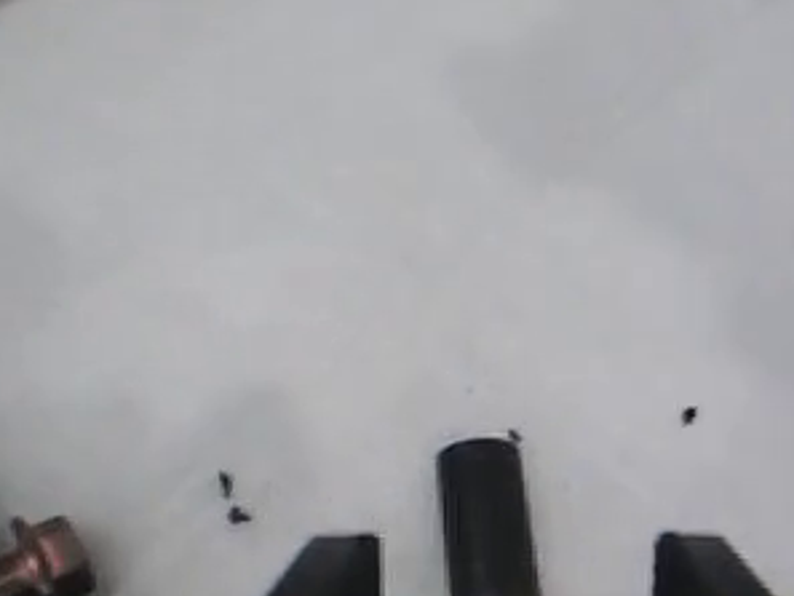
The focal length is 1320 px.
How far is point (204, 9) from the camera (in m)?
0.312
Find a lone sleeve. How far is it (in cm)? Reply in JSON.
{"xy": [485, 533], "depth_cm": 25.3}
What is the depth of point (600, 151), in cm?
32.4
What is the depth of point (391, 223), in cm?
29.7
